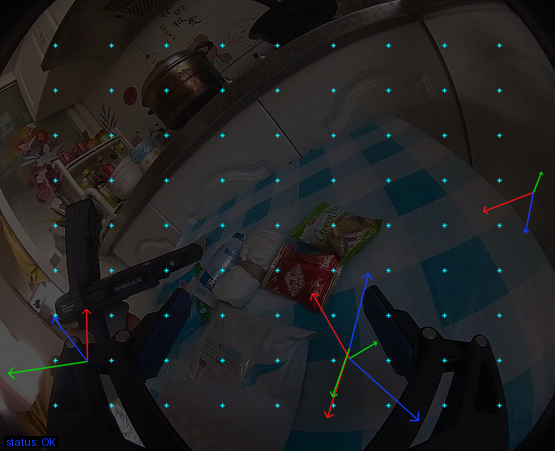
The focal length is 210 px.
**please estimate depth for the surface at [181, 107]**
50.0 cm

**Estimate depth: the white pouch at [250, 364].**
13.9 cm

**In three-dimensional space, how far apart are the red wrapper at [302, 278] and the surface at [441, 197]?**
15.1 cm

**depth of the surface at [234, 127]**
40.1 cm

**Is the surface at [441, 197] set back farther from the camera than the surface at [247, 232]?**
No

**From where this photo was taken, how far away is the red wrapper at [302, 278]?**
17.9 cm

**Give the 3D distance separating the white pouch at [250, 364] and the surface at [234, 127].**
41.5 cm

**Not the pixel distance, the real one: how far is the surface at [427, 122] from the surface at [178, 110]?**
65.6 cm

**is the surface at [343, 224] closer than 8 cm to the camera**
No

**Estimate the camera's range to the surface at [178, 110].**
50.7 cm

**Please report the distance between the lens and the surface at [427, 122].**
34.6 cm

